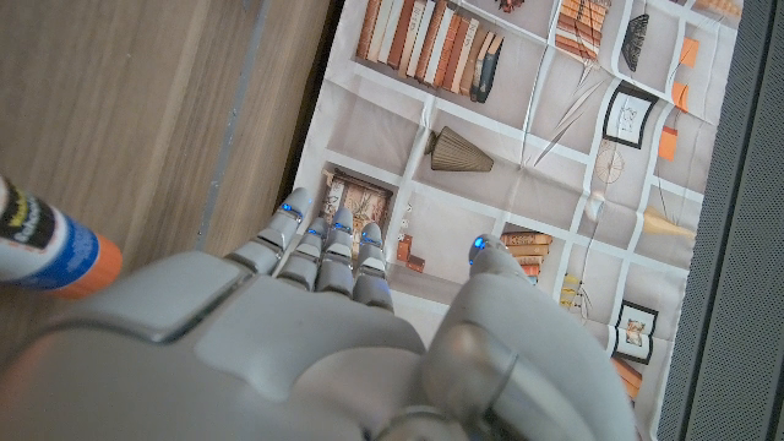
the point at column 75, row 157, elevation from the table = 0.0 cm
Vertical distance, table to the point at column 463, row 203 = 32.8 cm
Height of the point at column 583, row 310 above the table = 62.7 cm
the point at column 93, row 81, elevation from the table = 0.0 cm
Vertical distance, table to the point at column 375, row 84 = 11.0 cm
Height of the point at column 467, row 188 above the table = 32.6 cm
